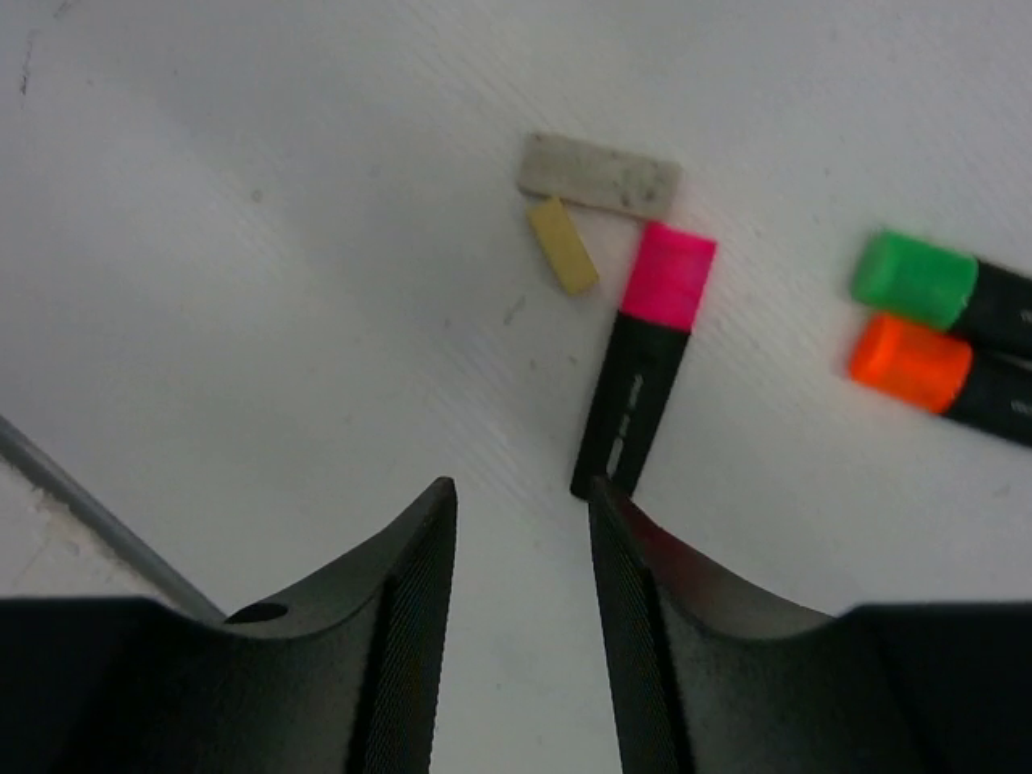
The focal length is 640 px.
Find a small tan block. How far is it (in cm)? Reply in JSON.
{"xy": [553, 226], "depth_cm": 21.2}
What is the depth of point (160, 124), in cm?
23.2
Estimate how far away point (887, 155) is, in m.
0.216
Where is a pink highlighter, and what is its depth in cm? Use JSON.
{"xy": [650, 334], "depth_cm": 22.0}
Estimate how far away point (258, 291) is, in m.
0.243
